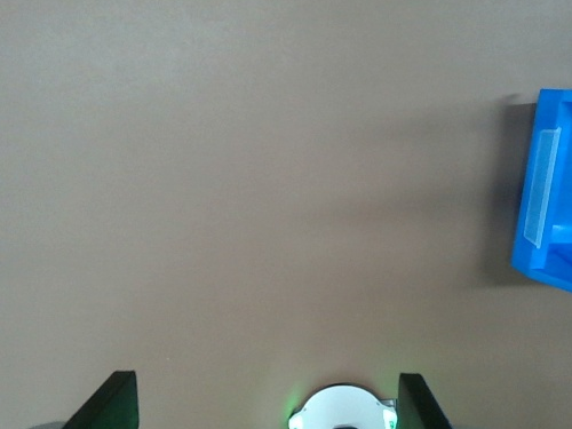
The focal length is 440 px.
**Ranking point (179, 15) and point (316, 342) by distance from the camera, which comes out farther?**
point (316, 342)

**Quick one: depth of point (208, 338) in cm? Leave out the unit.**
71.7

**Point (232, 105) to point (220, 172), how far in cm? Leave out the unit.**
9.4

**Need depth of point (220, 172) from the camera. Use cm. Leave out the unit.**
63.6

